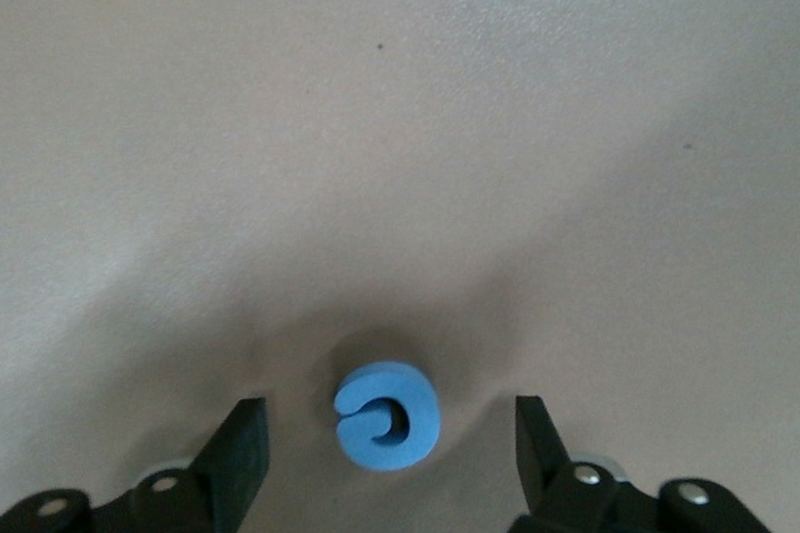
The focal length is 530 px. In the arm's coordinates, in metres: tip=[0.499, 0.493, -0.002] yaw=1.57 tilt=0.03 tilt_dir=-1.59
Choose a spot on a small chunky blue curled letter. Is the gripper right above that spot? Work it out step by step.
Small chunky blue curled letter: at (385, 401)
Going straight down, the gripper lands at: (391, 415)
Offset right in the picture ~ -0.001 m
Offset up in the picture ~ 0.006 m
Picture right, in the arm's axes = (cos(yaw), sin(yaw)) = (cos(1.57), sin(1.57)) = (0.001, 1.000)
Picture up, in the arm's axes = (-sin(yaw), cos(yaw)) = (-1.000, 0.001)
Move = offset right * picture right + offset up * picture up = -0.001 * (0.001, 1.000) + 0.006 * (-1.000, 0.001) = (-0.006, -0.001) m
Target = tip + move = (0.499, 0.493) + (-0.006, -0.001) = (0.493, 0.492) m
Length of the move = sqrt((-0.006)**2 + (-0.001)**2) = 0.006 m
Lined up (within 0.02 m)? 0.006 < 0.02, so yes
